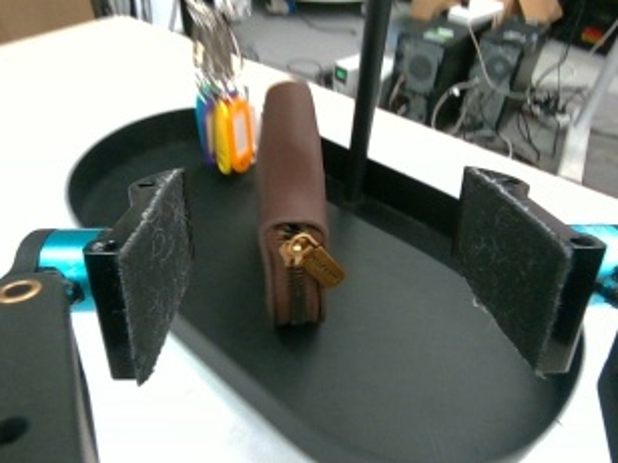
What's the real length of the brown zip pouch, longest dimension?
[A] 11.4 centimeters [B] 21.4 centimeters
A
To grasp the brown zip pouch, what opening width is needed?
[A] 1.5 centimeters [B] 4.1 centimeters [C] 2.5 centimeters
C
